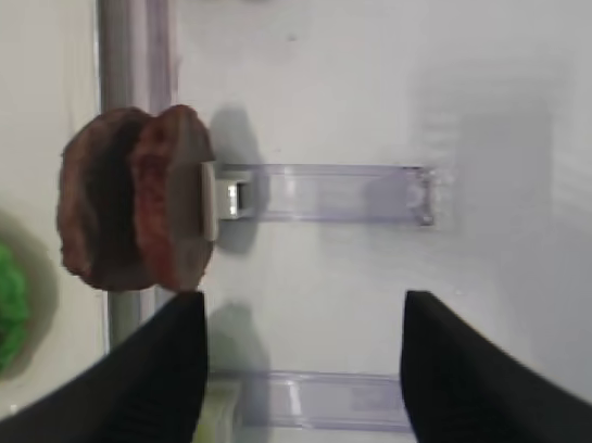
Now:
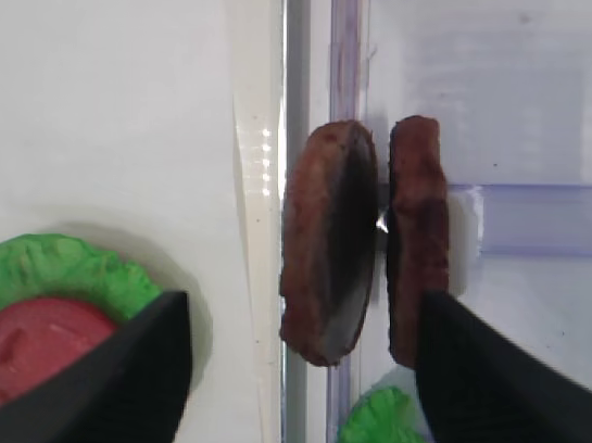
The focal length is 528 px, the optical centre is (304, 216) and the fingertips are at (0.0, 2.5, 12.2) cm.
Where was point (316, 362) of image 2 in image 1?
[91, 283]
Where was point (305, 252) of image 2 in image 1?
[68, 194]
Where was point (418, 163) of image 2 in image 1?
[152, 132]
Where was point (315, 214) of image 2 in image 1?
[75, 168]
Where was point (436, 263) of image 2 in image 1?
[153, 199]
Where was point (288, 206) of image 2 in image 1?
[62, 164]
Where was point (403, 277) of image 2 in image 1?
[137, 212]
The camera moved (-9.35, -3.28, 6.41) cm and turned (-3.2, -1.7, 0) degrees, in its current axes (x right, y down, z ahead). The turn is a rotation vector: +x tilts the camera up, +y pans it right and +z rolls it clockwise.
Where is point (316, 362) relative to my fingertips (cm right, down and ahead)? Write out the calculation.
Match in image 1: (91, 283)
Lens distortion: small
Corrected for the turn = (91, 283) rotated by (3.2, 1.7, 0) degrees = (110, 253)
Disparity in x = 110 − 316 = -206 px
Pixels from centre = 110 − 304 = -194 px
Depth = (focal length × move right − pixels from centre × move ahead) / disparity = (528 × (-9.35) − (-194) × 6.41) / (-206) = (-4936.8 − (-1243.54)) / (-206) = -3693.26 / (-206) = 17.9 cm
Right of the camera = (x − centre x) × depth / focal length = (316 − 304) × 17.9 / 528 = 0.4 cm
Down from the camera = (y − centre y) × depth / focal length = (362 − 216) × 17.9 / 528 = 4.9 cm
Offset = (right, down, depth) − fingertips = (0.4, 4.9, 17.9) − (0.0, 2.5, 12.2) = (0.4, 2.4, 5.7) cm
Is that point where the fingertips would close? no
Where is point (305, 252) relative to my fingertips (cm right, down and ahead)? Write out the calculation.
Match in image 1: (68, 194)
Lens distortion: small
Corrected for the turn = (68, 194) rotated by (3.2, 1.7, 0) degrees = (86, 165)
Disparity in x = 86 − 305 = -219 px
Pixels from centre = 86 − 304 = -218 px
Depth = (focal length × move right − pixels from centre × move ahead) / disparity = (528 × (-9.35) − (-218) × 6.41) / (-219) = (-4936.8 − (-1397.38)) / (-219) = -3539.42 / (-219) = 16.2 cm
Right of the camera = (x − centre x) × depth / focal length = (305 − 304) × 16.2 / 528 = 0.0 cm
Down from the camera = (y − centre y) × depth / focal length = (252 − 216) × 16.2 / 528 = 1.1 cm
Offset = (right, down, depth) − fingertips = (0.0, 1.1, 16.2) − (0.0, 2.5, 12.2) = (0.0, -1.4, 4.0) cm
Is that point where the fingertips would close? no
